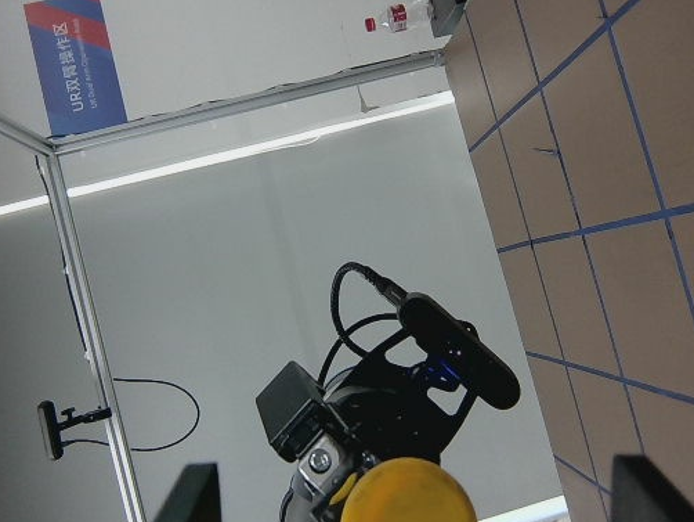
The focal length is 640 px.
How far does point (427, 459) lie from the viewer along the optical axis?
36.4 cm

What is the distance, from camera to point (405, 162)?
252.4cm

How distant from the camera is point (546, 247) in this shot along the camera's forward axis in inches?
45.49

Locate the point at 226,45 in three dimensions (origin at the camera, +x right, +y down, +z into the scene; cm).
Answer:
(-48.4, -86.4, 256.1)

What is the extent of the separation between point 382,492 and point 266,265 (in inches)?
90.82

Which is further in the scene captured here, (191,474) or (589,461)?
(589,461)

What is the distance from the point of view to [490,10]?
3.641 ft

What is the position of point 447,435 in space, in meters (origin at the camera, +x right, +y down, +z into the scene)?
(0.059, 0.102, 0.376)

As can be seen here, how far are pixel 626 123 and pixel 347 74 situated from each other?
31.69 inches

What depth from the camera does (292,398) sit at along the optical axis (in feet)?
1.142

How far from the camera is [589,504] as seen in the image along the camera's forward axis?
49.65 inches

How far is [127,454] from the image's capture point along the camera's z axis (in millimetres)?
1385

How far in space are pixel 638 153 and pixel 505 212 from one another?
21.81 inches

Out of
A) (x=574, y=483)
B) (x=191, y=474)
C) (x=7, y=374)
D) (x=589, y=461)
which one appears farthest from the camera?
(x=7, y=374)

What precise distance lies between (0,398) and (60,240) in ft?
4.399

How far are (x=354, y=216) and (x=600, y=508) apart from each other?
1.525 m

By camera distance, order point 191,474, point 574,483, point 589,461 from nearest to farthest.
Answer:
point 191,474 < point 589,461 < point 574,483

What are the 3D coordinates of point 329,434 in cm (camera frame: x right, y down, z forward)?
(-0.9, 8.7, 32.5)

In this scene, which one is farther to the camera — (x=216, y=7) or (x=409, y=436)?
(x=216, y=7)

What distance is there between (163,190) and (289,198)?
481 millimetres

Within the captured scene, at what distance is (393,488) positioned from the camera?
0.217 m

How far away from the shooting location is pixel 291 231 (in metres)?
2.505

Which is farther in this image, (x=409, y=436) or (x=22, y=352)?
(x=22, y=352)
